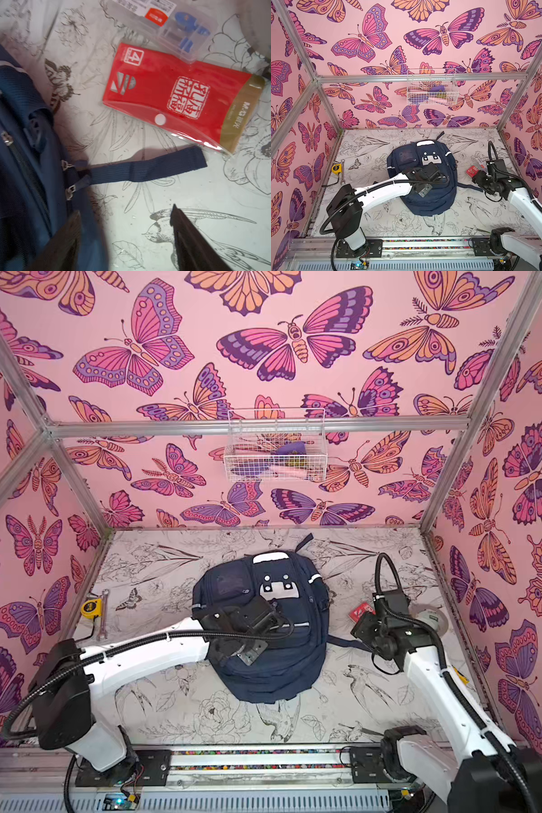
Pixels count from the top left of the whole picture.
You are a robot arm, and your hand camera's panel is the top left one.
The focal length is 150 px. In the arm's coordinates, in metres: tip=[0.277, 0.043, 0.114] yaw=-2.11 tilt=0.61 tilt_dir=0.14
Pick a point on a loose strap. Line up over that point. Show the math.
Loose strap: pixel (148, 167)
Going straight down, the gripper lands at: (156, 176)
Gap right in the picture ≈ -0.009 m
Gap up in the picture ≈ 0.011 m
Picture right, in the arm's axes = (cos(yaw), sin(yaw)) = (cos(-2.11), sin(-2.11)) = (-0.513, -0.858)
Picture up, in the arm's axes = (-sin(yaw), cos(yaw)) = (0.858, -0.513)
Move = gap right · picture right + gap up · picture up = -0.009 · (-0.513, -0.858) + 0.011 · (0.858, -0.513) = (0.014, 0.002) m
Goal = tip + move = (0.277, 0.043) + (0.014, 0.002) = (0.291, 0.045) m
Distance to move = √(0.014² + 0.002²) = 0.014 m
Already lined up (within 0.02 m)? 0.014 < 0.02, so yes
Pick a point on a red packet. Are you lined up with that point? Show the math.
Red packet: pixel (178, 101)
Going straight down, the gripper lands at: (156, 176)
Gap right in the picture ≈ 0.025 m
Gap up in the picture ≈ 0.081 m
Picture right, in the arm's axes = (cos(yaw), sin(yaw)) = (cos(-2.11), sin(-2.11)) = (-0.513, -0.858)
Picture up, in the arm's axes = (-sin(yaw), cos(yaw)) = (0.858, -0.513)
Move = gap right · picture right + gap up · picture up = 0.025 · (-0.513, -0.858) + 0.081 · (0.858, -0.513) = (0.057, -0.063) m
Goal = tip + move = (0.277, 0.043) + (0.057, -0.063) = (0.334, -0.020) m
Distance to move = √(0.057² + (-0.063)²) = 0.085 m
Lined up (within 0.02 m)? 0.085 ≥ 0.02, so no
